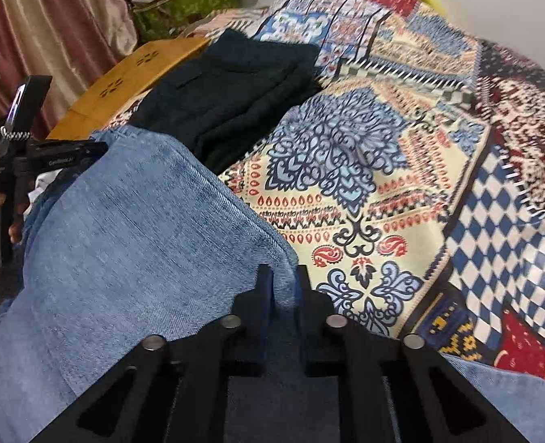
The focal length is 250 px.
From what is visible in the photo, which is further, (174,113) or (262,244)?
(174,113)

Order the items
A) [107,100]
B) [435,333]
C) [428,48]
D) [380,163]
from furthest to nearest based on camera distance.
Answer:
[107,100], [428,48], [380,163], [435,333]

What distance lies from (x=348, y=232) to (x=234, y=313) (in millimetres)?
86

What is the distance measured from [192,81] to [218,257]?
0.266m

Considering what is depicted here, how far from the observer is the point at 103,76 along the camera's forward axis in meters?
0.543

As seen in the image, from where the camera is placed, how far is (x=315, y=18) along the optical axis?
0.327 metres

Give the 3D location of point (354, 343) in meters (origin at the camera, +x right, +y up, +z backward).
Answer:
(0.024, -0.036, -0.065)

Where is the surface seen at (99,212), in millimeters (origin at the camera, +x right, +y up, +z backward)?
(-118, 5, -141)

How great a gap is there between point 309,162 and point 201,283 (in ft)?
0.325

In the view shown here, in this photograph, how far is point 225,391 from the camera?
0.179ft

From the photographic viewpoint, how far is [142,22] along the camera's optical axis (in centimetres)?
101.2

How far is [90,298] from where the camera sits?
0.402ft

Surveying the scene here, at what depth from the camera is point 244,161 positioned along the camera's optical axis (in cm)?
15.4

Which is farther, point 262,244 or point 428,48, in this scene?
point 428,48

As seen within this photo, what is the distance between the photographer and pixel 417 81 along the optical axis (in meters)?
0.250

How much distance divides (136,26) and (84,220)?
167.0cm

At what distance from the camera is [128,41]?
1.039 meters

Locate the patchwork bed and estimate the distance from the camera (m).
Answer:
(408, 187), 0.136 m
